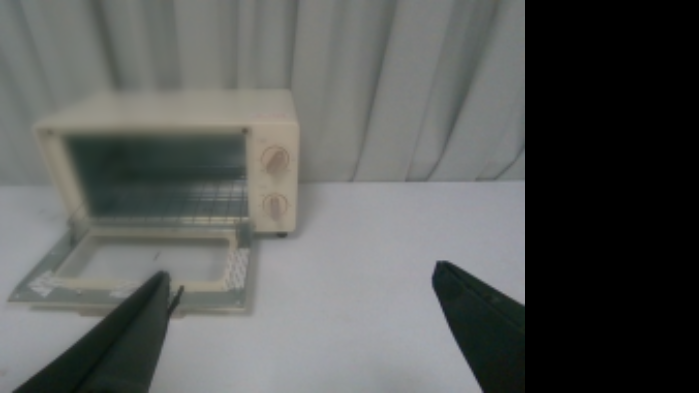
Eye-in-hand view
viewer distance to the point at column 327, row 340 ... 38 centimeters.
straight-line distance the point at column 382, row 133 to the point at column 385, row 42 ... 16 centimeters.
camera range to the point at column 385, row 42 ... 55 centimeters.
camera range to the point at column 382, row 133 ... 62 centimeters.
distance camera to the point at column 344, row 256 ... 51 centimeters.
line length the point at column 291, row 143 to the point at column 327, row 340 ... 25 centimeters.
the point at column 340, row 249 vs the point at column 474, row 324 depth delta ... 44 centimeters.
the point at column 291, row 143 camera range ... 43 centimeters.
